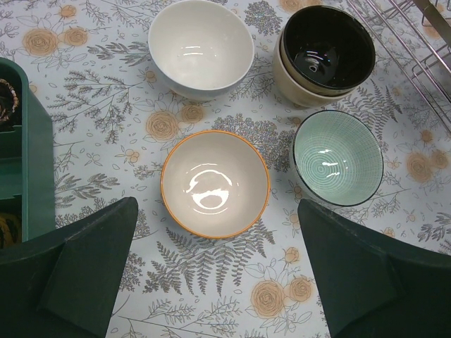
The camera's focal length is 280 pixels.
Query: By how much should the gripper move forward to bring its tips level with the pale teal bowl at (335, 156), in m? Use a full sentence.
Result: To be level with the pale teal bowl at (335, 156), the gripper must still advance 0.160 m.
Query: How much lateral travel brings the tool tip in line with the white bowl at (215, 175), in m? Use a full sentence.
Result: The side-to-side move that centers the gripper on the white bowl at (215, 175) is 0.005 m left.
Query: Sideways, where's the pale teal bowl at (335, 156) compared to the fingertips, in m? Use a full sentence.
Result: The horizontal offset in the image from the tool tip to the pale teal bowl at (335, 156) is 0.149 m right.
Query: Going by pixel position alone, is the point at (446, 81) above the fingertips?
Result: Yes.
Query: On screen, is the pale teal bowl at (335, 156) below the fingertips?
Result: No.
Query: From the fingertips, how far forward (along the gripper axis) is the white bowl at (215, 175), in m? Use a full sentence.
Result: The forward offset of the white bowl at (215, 175) from the gripper's fingertips along the approach axis is 0.128 m.
